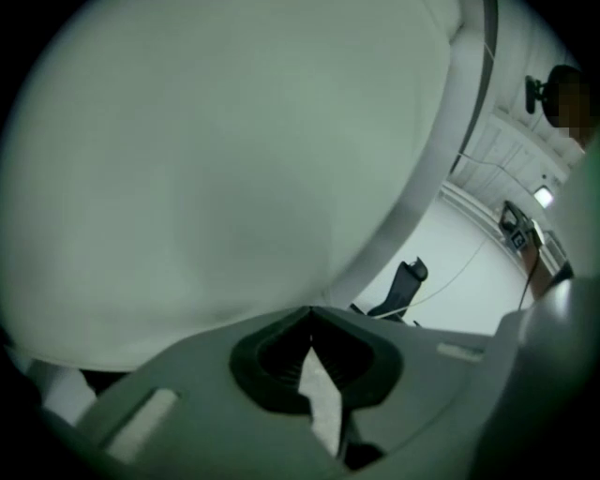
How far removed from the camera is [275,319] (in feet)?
0.28

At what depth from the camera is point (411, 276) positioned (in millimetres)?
1163

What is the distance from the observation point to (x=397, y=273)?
1.14m

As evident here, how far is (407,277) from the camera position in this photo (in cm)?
115.8

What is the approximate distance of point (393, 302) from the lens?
1121 mm

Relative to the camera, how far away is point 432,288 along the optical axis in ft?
5.34

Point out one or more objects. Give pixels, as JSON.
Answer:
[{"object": "blind", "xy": [207, 170]}]
